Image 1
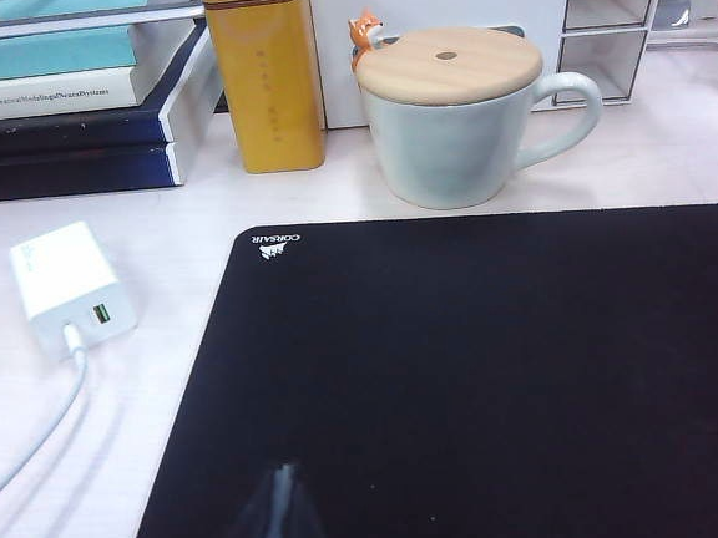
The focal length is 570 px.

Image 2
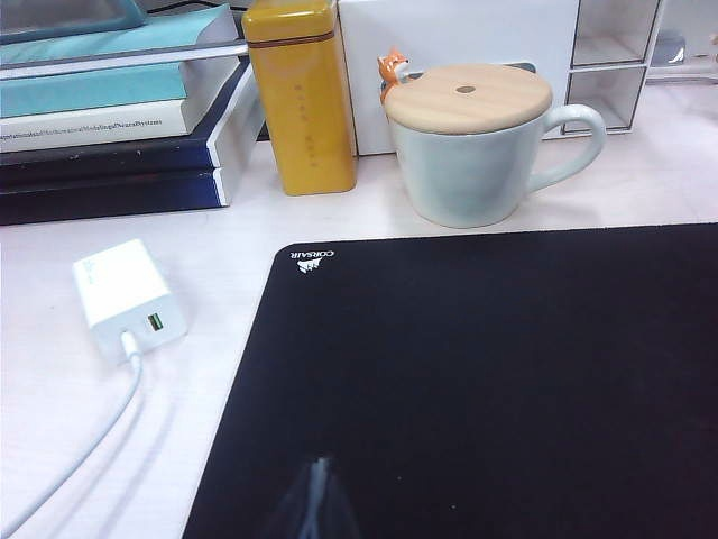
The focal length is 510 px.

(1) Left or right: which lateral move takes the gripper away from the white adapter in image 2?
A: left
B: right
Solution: B: right
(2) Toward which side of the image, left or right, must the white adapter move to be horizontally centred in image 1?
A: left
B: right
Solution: B: right
